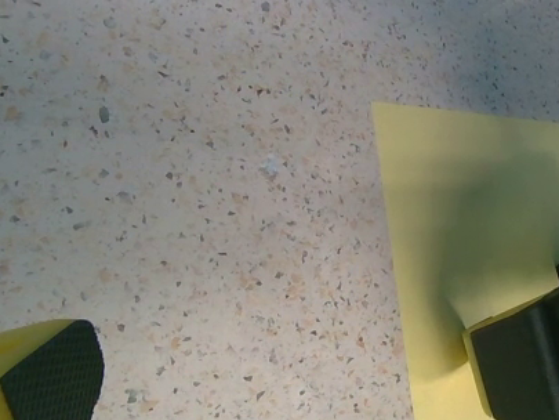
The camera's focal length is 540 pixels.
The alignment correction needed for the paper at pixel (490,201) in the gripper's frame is 7.3 cm right and 8.4 cm down.
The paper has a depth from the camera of 29.3 cm.
